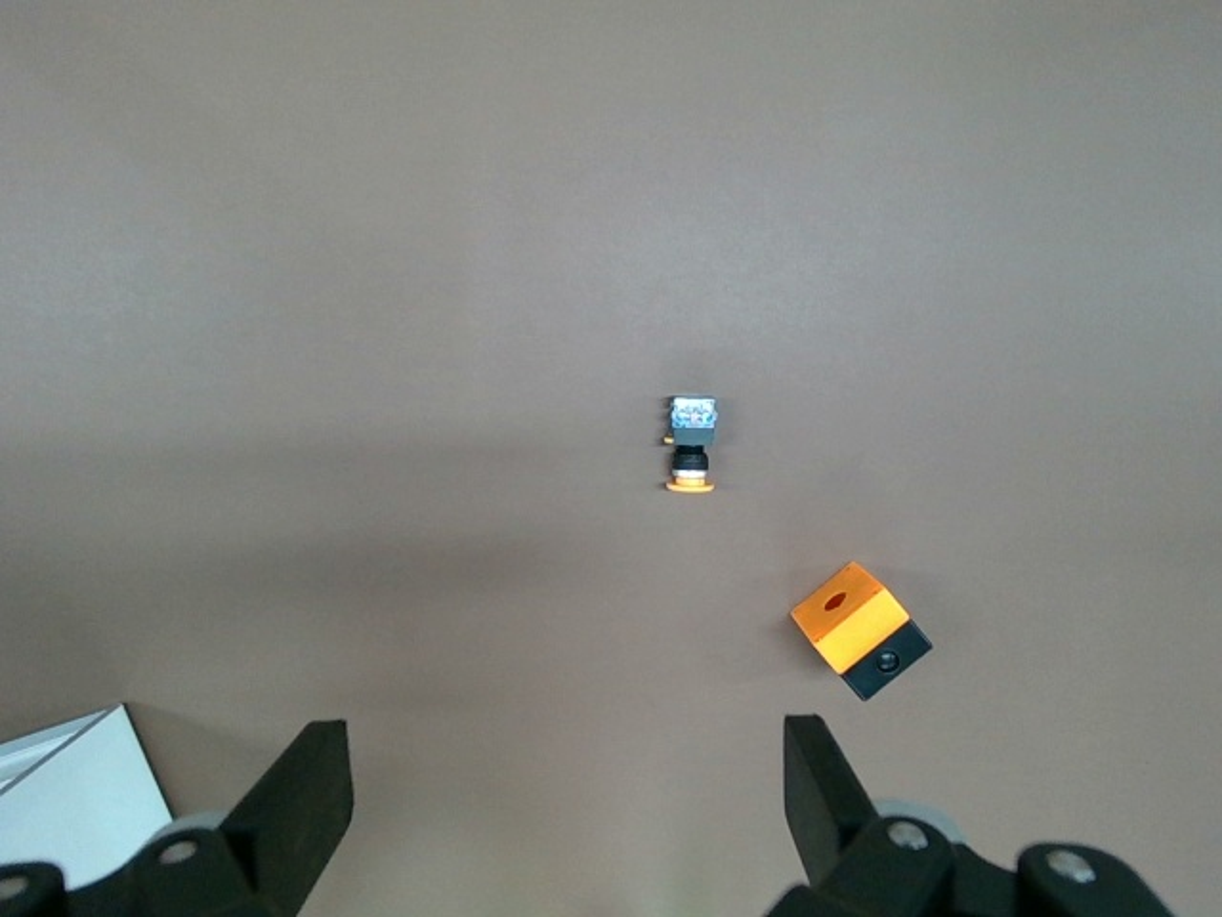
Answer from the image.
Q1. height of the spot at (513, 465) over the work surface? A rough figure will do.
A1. It's 0 millimeters up.

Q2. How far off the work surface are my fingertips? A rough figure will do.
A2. The drop is 459 millimeters.

